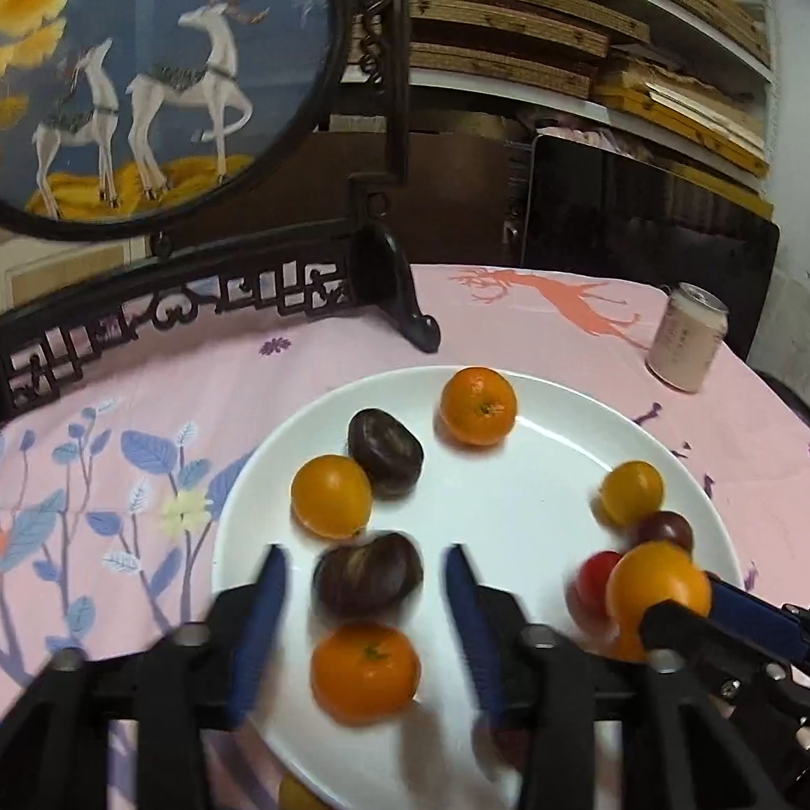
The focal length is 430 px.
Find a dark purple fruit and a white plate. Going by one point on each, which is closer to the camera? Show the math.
Dark purple fruit: at (388, 453), depth ~ 20.7 cm
White plate: at (416, 778), depth ~ 12.0 cm
Depths: 12.0 < 20.7
Closer to the camera: white plate
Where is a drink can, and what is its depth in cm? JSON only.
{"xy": [696, 320], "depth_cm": 28.0}
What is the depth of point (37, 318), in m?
0.236
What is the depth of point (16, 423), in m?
0.265
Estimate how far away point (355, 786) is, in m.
0.105
